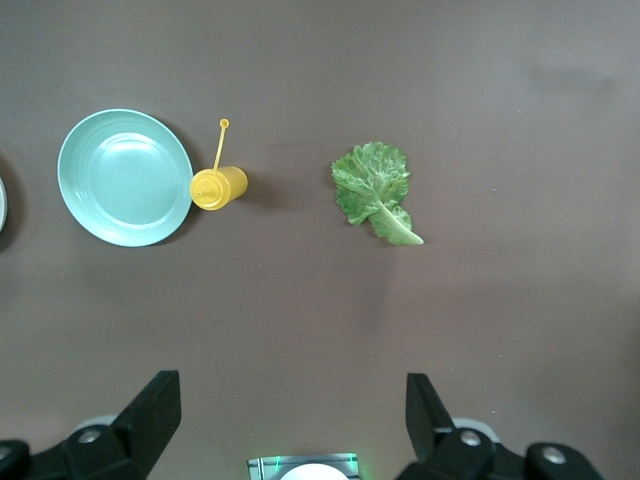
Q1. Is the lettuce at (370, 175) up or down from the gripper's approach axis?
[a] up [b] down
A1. a

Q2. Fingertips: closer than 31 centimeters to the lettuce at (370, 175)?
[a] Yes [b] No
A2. b

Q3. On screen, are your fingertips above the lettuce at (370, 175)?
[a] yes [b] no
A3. b

